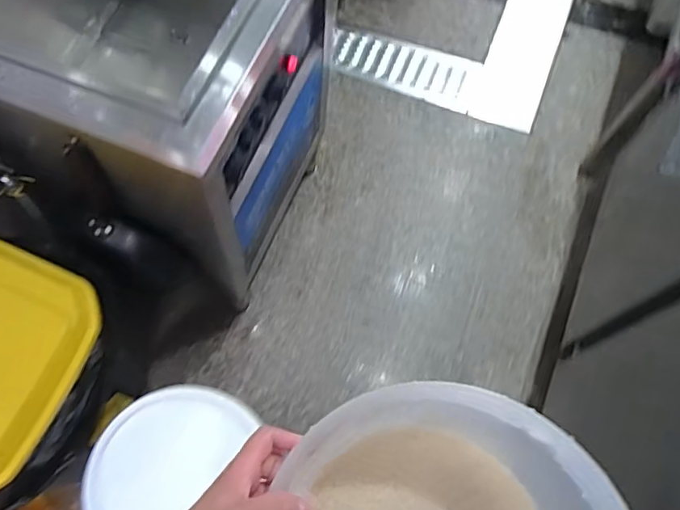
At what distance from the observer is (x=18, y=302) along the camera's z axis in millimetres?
862

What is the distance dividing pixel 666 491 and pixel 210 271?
88.8cm

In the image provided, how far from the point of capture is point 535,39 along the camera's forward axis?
1.98 meters

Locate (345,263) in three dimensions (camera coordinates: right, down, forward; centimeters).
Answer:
(0.4, 2.7, 158.3)

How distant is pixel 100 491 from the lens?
93.4 centimetres

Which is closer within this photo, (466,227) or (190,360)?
(190,360)

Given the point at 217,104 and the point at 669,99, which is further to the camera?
the point at 669,99

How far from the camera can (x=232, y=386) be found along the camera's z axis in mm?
1403

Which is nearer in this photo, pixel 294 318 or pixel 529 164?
pixel 294 318

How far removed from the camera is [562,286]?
1.58m

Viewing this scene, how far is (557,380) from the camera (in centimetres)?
128.8

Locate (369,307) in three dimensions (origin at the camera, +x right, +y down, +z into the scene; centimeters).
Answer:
(7.0, 14.7, 151.6)

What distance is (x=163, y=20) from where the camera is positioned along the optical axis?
3.914 ft

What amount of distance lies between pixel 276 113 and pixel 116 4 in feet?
1.56

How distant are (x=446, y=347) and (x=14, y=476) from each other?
1.06m

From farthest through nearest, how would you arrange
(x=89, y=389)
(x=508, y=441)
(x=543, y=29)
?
1. (x=543, y=29)
2. (x=89, y=389)
3. (x=508, y=441)

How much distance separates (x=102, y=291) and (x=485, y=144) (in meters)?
1.23

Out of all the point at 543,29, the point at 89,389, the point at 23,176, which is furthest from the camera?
the point at 543,29

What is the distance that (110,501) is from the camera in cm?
93.7

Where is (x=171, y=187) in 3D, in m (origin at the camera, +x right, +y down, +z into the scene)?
(-0.342, -0.132, 1.078)

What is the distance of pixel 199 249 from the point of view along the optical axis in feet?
3.80

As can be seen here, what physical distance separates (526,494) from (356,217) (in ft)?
3.93

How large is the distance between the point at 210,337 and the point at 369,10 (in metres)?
1.25
